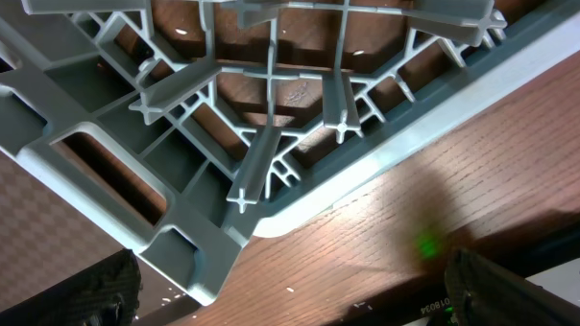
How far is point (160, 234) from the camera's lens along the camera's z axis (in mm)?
156

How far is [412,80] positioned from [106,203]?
7.05 inches

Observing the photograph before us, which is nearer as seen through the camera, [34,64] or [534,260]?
[34,64]

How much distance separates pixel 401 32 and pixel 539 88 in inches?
3.65

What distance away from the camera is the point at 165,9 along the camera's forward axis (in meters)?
0.186

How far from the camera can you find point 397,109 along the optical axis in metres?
0.192

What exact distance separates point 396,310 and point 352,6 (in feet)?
0.830

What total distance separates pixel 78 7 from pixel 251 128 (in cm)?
10.6

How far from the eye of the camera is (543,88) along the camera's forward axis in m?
0.189

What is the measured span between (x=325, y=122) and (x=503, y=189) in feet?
0.594

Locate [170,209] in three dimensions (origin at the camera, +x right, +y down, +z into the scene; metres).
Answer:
(-0.064, 0.025, 0.165)

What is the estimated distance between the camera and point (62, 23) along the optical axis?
17.2 cm

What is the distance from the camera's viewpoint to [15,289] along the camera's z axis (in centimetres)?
32.9

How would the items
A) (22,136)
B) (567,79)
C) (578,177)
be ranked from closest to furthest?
(22,136)
(567,79)
(578,177)

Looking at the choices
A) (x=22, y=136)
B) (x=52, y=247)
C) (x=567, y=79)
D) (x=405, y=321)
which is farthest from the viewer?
(x=52, y=247)

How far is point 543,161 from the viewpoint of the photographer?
0.692 ft

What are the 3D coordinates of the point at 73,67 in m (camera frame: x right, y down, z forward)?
(-0.117, -0.052, 0.165)

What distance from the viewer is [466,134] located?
8.18 inches

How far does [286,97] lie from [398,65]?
72 millimetres

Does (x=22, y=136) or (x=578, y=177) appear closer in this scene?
(x=22, y=136)

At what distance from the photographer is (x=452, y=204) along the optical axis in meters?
0.234

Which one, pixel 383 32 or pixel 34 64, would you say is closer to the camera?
pixel 34 64

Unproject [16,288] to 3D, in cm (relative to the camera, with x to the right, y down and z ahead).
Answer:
(-29.3, 13.4, 32.8)
